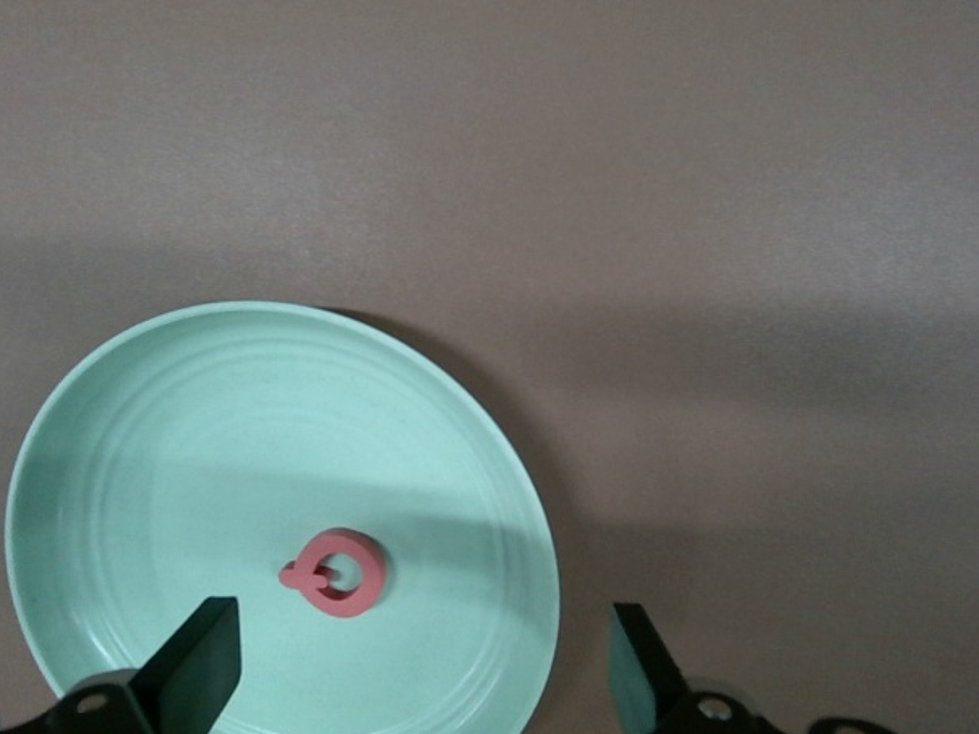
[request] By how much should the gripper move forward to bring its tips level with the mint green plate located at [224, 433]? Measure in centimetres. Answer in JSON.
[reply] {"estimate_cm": 7.3}
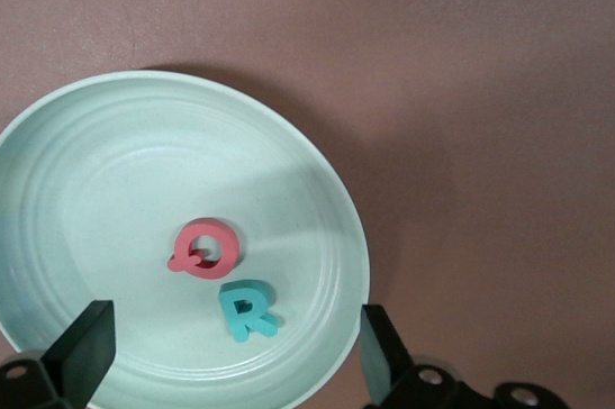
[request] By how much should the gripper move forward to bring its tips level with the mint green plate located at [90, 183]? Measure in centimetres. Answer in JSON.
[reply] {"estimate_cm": 6.7}
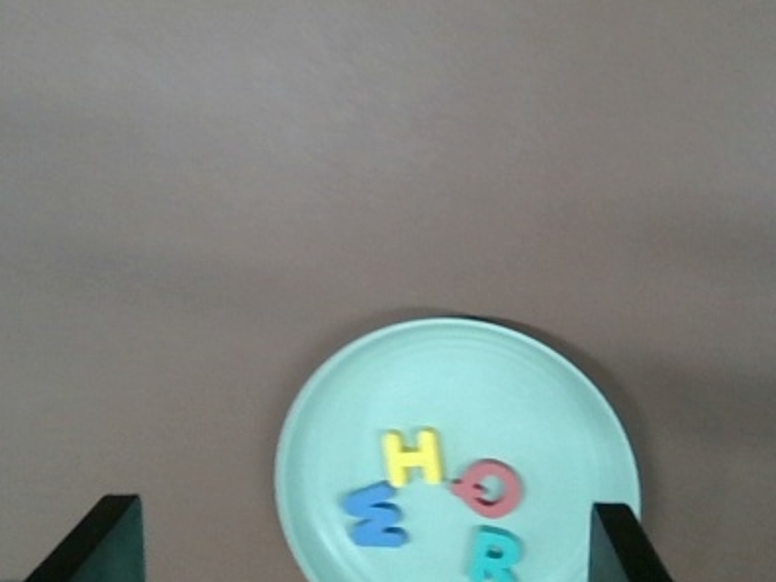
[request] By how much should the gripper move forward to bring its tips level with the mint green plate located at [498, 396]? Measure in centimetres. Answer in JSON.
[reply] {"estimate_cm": 26.0}
